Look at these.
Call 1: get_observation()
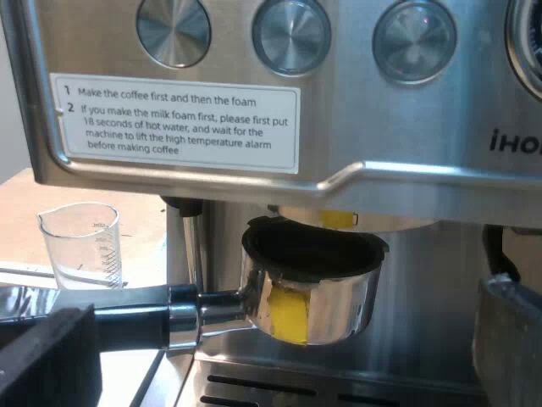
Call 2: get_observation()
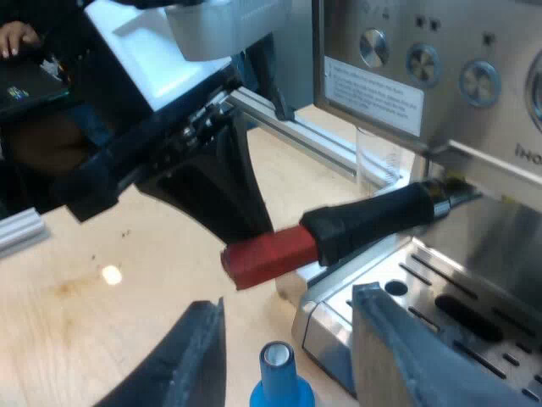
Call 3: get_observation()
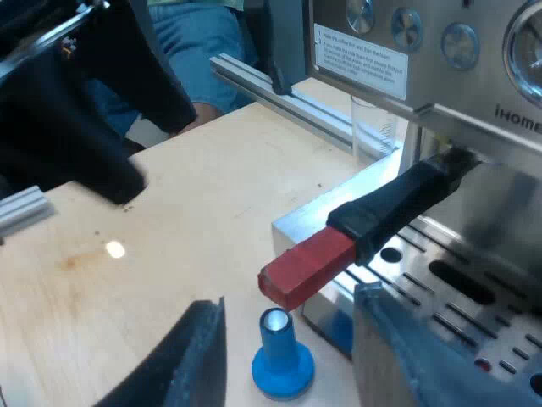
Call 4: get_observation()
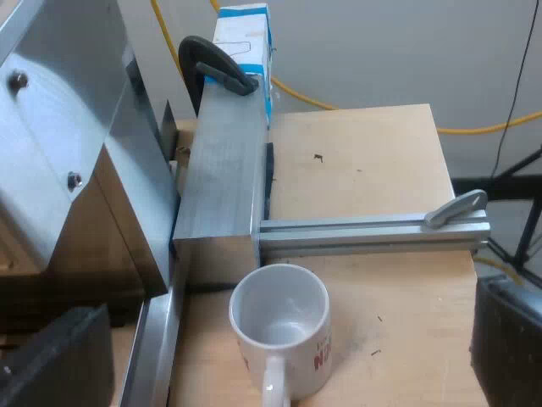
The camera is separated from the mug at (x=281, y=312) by 46.6 cm.
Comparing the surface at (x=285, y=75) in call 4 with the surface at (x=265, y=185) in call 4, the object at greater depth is the surface at (x=285, y=75) in call 4.
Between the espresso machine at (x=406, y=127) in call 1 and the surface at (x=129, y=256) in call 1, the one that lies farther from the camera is the surface at (x=129, y=256) in call 1.
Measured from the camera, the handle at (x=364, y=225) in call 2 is 28.2 cm away.
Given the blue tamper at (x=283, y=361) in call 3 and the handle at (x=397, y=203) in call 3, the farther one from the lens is the blue tamper.
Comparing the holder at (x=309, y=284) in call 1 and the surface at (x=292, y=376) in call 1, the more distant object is the surface at (x=292, y=376) in call 1.
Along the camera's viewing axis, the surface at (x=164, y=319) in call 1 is 22.0 cm out.
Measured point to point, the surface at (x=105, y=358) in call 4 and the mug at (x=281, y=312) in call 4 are 37.2 cm apart.
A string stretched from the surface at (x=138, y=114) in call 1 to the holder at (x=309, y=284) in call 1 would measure 9.0 cm.
